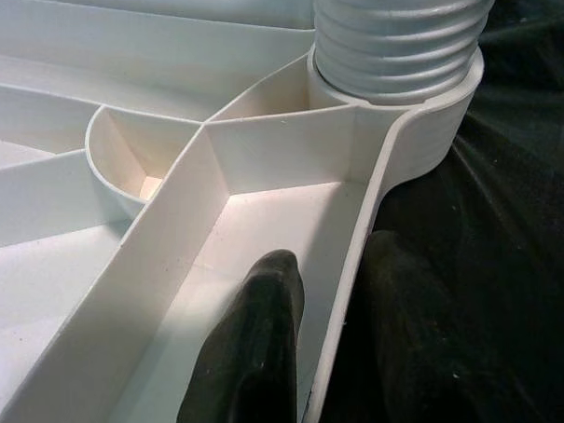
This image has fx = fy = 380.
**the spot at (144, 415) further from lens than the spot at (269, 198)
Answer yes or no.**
No.

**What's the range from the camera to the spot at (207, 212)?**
13.8 cm.

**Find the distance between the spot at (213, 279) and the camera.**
12.5 cm.

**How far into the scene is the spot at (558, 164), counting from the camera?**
12.4 cm.

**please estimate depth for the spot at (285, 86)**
14.3 cm.

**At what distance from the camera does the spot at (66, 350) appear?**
8.6 cm.

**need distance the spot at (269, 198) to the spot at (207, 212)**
2.4 cm.

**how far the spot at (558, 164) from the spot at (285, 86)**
9.8 cm.

